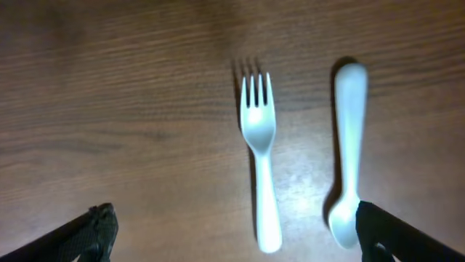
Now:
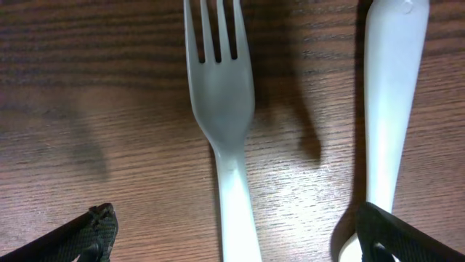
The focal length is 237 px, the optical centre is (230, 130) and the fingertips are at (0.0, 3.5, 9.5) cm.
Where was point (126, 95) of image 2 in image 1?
[202, 124]
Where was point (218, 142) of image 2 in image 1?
[257, 150]
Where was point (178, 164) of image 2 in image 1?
[230, 163]
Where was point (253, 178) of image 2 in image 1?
[274, 170]
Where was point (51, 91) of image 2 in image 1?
[162, 124]
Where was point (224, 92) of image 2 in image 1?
[260, 123]
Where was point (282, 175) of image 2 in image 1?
[291, 167]
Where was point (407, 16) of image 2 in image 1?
[354, 81]
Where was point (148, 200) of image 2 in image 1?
[210, 186]
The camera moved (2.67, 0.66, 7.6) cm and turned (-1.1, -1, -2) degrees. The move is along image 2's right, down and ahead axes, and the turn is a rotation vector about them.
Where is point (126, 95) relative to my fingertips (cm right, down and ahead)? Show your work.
Match in image 1: (202, 124)
Lens distortion: small
Corrected for the turn = (202, 124) rotated by (1.1, 1, 2) degrees = (206, 119)
Shift in x = 206 − 126 = 80 px
Pixels from centre = 206 − 230 = -24 px
Depth = (focal length × move right − pixels from centre × move ahead) ÷ shift = (237 × 2.67 − (-24) × 7.6) ÷ 80 = (632.79 − (-182.4)) ÷ 80 = 815.19 ÷ 80 = 10.2 cm
Right of the camera = (x − centre x) × depth ÷ focal length = (126 − 230) × 10.2 ÷ 237 = -4.5 cm
Down from the camera = (y − centre y) × depth ÷ focal length = (95 − 130) × 10.2 ÷ 237 = -1.5 cm
Offset = (right, down, depth) − fingertips = (-4.5, -1.5, 10.2) − (0.0, 3.5, 9.5) = (-4.5, -5.0, 0.7) cm
If I closed now, would that point be between the fingertips? no
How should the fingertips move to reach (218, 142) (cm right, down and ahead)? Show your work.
Match in image 1: (257, 150)
Lens distortion: small
Corrected for the turn = (257, 150) rotated by (1.1, 1, 2) degrees = (261, 146)
Shift in x = 261 − 218 = 43 px
Pixels from centre = 261 − 230 = 31 px
Depth = (focal length × move right − pixels from centre × move ahead) ÷ shift = (237 × 2.67 − 31 × 7.6) ÷ 43 = (632.79 − 235.6) ÷ 43 = 397.19 ÷ 43 = 9.2 cm
Right of the camera = (x − centre x) × depth ÷ focal length = (218 − 230) × 9.2 ÷ 237 = -0.5 cm
Down from the camera = (y − centre y) × depth ÷ focal length = (142 − 130) × 9.2 ÷ 237 = 0.5 cm
Offset = (right, down, depth) − fingertips = (-0.5, 0.5, 9.2) − (0.0, 3.5, 9.5) = (-0.5, -3.0, -0.3) cm
If I closed now, would that point be between the fingertips? no
